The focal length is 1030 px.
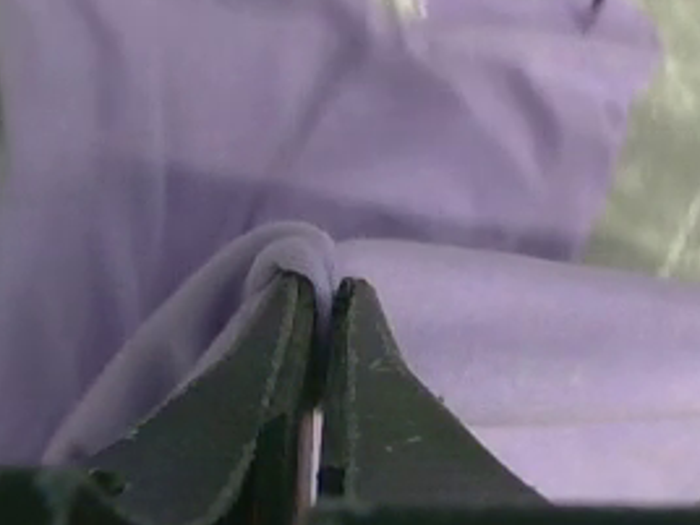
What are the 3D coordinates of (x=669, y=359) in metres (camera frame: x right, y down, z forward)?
(0.066, 0.020, 0.211)

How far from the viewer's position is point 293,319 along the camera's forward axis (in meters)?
0.123

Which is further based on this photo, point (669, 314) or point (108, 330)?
point (108, 330)

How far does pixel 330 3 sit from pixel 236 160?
0.170ft

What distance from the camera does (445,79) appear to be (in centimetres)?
31.4

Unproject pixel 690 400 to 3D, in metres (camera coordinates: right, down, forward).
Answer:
(0.074, 0.030, 0.224)

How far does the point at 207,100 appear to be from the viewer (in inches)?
10.56

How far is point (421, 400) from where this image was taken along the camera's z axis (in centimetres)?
9.8

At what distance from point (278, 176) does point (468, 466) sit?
208 mm

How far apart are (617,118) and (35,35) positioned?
8.78 inches

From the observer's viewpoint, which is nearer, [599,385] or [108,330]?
[599,385]

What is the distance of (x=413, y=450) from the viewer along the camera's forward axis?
8.6cm

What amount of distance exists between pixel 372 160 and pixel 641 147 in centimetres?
14.4

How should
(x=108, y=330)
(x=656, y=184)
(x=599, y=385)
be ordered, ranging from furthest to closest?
(x=656, y=184)
(x=108, y=330)
(x=599, y=385)

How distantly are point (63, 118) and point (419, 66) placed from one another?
0.359ft

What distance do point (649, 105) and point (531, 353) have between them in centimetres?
24.0

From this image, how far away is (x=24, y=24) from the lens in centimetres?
23.9

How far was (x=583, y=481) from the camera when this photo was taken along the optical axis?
262 mm

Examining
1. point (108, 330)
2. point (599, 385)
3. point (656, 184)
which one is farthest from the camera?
point (656, 184)

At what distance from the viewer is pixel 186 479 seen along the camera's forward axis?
0.257 feet

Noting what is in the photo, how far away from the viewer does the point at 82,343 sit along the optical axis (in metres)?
0.264

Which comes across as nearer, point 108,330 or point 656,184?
point 108,330

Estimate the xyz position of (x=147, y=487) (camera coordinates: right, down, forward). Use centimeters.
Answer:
(-1.5, 1.6, 7.7)
